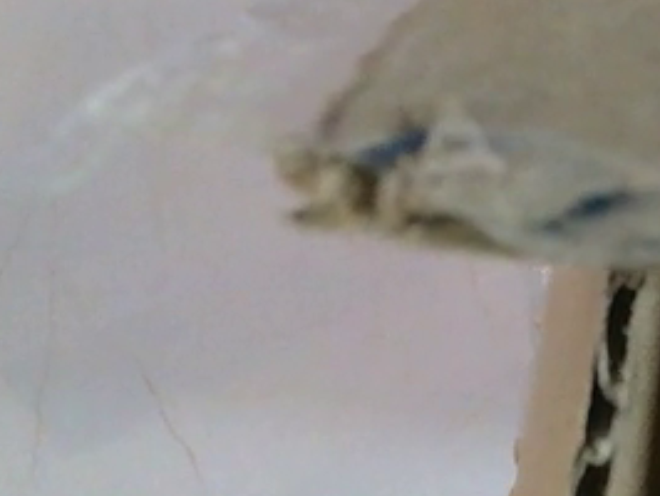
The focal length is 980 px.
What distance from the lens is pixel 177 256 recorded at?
431 millimetres

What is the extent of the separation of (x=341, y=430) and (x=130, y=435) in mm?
133

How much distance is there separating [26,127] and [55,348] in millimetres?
108

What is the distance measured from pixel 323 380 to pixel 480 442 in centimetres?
7.2

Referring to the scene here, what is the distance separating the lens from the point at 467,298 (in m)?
0.34

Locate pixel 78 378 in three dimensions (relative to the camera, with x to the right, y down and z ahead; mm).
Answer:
(-118, 62, 500)

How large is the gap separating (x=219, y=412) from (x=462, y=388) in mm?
131

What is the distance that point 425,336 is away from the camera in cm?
35.6

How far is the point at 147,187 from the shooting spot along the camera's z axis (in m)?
0.43

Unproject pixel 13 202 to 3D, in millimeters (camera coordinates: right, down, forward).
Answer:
(-147, -22, 497)

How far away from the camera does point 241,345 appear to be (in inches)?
16.50

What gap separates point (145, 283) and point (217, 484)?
0.10m

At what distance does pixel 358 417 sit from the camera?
15.24 inches

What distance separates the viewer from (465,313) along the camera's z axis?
1.122ft

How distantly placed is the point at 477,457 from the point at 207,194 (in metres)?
0.15

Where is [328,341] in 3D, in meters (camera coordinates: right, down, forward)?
(0.001, 0.036, 0.387)

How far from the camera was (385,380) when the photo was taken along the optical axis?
1.226ft

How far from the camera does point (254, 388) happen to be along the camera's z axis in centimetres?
42.1
